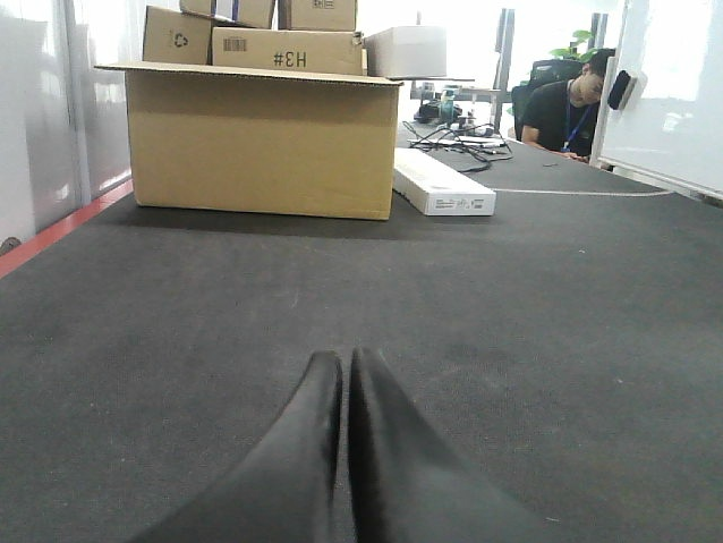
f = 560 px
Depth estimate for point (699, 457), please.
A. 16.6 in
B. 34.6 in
A. 16.6 in
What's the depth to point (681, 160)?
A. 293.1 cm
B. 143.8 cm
B. 143.8 cm
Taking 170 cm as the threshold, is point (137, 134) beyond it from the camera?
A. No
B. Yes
A. No
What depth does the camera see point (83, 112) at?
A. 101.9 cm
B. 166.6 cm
A. 101.9 cm
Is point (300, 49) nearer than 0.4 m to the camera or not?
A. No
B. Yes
A. No
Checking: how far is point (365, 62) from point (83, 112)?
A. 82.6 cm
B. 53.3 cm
B. 53.3 cm
